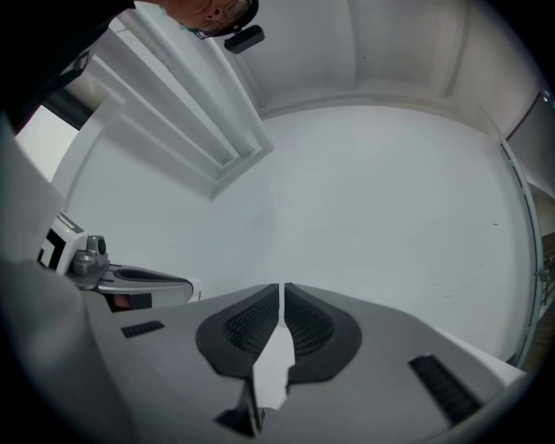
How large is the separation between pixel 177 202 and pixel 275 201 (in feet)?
2.303

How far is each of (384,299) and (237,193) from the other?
3.715 feet

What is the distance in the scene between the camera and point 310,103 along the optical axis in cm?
116.9

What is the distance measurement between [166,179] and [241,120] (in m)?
0.748

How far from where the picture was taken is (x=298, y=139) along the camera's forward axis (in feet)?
2.981

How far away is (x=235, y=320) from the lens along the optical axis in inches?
2.11

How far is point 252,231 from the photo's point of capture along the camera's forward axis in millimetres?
828

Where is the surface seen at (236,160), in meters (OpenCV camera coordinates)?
(-0.394, -0.540, 1.081)

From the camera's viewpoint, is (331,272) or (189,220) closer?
(331,272)

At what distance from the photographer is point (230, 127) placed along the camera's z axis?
827mm

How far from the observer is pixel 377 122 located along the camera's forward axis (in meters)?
0.713

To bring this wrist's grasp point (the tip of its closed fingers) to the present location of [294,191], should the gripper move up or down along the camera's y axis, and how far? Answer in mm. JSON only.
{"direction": "up", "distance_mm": 239}

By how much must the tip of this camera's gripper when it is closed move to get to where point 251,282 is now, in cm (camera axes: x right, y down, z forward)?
(-17.0, 31.9, 63.5)

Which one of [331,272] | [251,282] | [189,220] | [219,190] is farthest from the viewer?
[219,190]

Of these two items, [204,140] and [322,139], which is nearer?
[322,139]

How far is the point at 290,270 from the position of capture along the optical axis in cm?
68.2

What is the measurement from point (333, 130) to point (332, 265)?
3.068 ft

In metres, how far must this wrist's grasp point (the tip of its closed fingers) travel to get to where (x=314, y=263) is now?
0.599

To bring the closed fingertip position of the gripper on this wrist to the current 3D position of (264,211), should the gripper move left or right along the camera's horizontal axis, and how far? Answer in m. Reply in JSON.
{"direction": "left", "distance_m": 0.098}

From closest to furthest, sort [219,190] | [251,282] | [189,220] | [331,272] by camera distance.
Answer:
1. [331,272]
2. [251,282]
3. [189,220]
4. [219,190]

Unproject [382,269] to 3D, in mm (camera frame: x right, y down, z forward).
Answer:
(500, 236, 522)

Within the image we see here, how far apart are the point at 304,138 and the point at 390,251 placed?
930 mm

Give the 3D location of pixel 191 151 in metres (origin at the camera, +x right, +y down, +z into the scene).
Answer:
(-0.729, -0.571, 0.877)

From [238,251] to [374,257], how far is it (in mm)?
790

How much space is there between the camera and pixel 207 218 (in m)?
1.007

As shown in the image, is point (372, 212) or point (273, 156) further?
point (273, 156)

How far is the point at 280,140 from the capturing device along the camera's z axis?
0.971m
